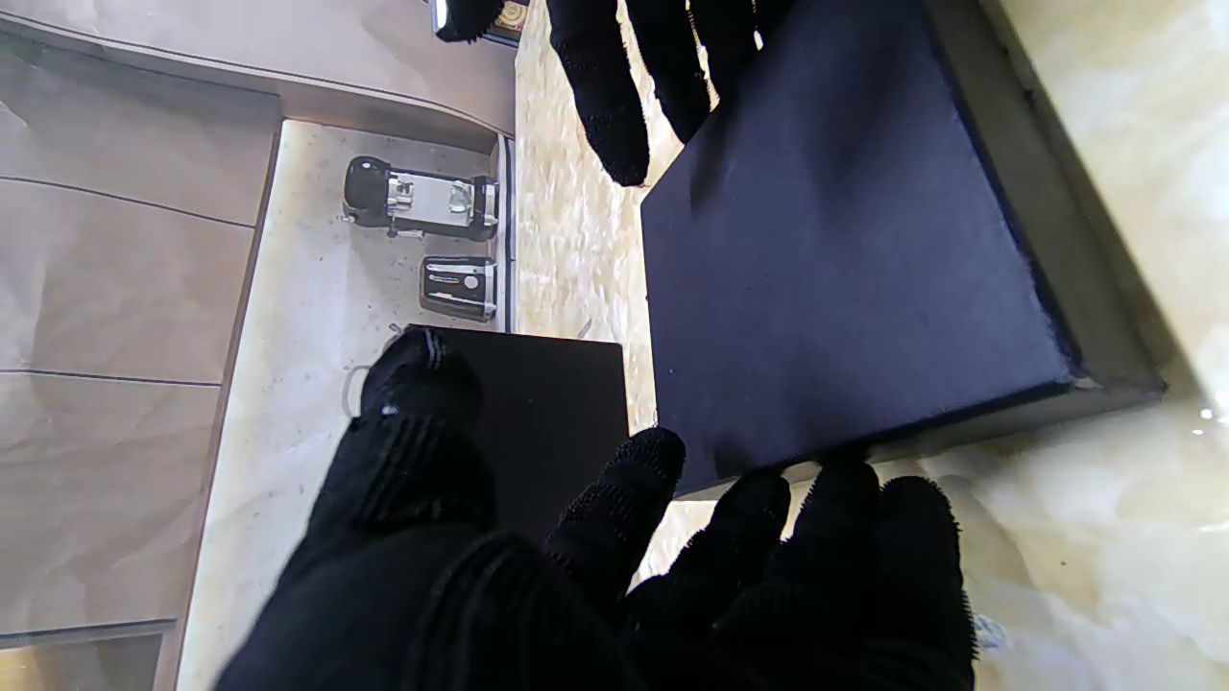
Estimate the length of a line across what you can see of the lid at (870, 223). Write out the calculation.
True size ≈ 13.9 cm
Edges: (646, 269), (1074, 183)
Size in the image = √((1074 - 646)² + (269 - 183)²) = 437 px
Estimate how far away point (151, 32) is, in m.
0.718
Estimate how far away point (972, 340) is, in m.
0.106
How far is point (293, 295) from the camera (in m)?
0.674
